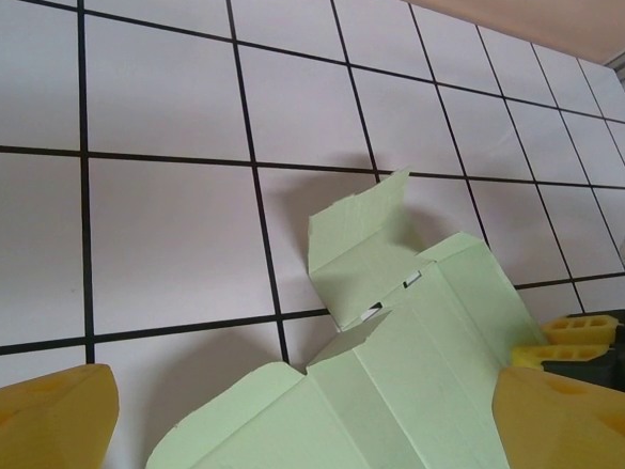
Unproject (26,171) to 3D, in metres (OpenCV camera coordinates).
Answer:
(-0.146, -0.032, 0.209)

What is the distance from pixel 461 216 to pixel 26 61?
0.319 meters

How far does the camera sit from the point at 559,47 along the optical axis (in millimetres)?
581

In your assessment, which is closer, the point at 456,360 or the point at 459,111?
the point at 456,360

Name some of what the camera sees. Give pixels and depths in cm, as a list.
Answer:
- box [419, 348]: 27.6 cm

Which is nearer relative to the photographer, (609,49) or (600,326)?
(600,326)

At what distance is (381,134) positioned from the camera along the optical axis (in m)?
0.343

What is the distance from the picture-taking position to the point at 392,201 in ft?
0.976

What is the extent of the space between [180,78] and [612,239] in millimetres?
459

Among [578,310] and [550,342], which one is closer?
[550,342]

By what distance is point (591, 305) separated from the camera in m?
0.398

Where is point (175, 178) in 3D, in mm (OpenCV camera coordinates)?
(-80, -33, 246)

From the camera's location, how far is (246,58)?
30.3cm

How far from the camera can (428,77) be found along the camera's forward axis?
0.402 meters

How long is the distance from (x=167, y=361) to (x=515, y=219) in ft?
1.057

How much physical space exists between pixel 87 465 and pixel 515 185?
1.353ft

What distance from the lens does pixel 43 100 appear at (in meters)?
0.225

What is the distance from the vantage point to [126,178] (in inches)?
9.14
